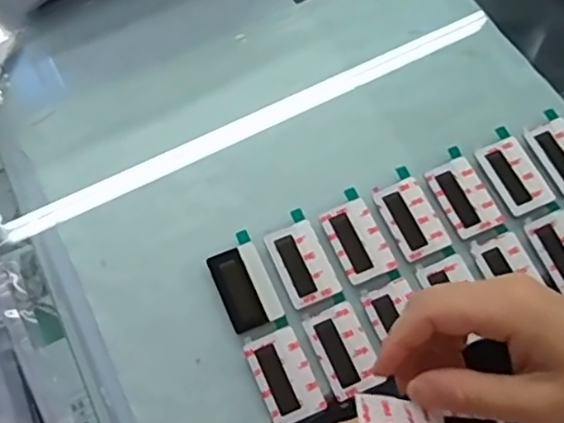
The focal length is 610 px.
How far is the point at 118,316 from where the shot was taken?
1.287ft

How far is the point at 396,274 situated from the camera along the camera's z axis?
1.347 feet

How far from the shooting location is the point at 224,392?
0.38 metres

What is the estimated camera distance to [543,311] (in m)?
0.28

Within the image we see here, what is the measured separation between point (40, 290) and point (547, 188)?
0.35 meters

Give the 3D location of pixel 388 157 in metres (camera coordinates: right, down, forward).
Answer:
(0.076, -0.039, 0.446)

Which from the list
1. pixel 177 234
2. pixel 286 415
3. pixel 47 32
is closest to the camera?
pixel 286 415

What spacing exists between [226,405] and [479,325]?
168 millimetres

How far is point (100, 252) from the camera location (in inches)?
15.96

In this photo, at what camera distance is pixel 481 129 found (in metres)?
0.46

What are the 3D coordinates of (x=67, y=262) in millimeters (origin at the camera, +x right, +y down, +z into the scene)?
(-145, 34, 403)

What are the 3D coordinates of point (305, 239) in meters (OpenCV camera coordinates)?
(0.016, 0.019, 0.413)

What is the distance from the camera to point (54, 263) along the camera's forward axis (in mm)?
402

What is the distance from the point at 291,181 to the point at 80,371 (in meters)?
0.19

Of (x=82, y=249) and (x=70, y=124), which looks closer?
(x=82, y=249)

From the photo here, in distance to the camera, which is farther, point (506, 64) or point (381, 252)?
point (506, 64)

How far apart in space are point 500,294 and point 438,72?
229mm

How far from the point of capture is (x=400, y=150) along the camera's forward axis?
1.469 feet

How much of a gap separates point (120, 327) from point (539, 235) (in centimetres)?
28.5

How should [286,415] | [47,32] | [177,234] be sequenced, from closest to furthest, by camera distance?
1. [286,415]
2. [177,234]
3. [47,32]

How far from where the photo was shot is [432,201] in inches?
16.93

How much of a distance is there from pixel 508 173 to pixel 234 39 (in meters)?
0.23

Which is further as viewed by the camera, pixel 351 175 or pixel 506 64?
pixel 506 64
